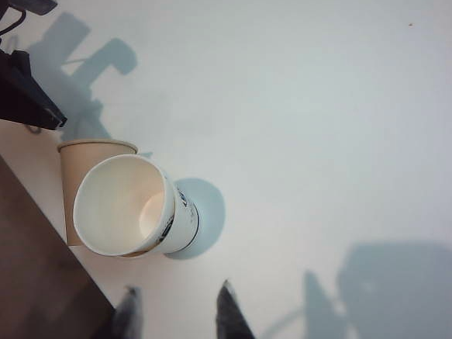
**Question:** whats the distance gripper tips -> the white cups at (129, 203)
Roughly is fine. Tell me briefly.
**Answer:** 25 cm from the fingertips.

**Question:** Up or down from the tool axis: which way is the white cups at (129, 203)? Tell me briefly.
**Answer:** It's down.

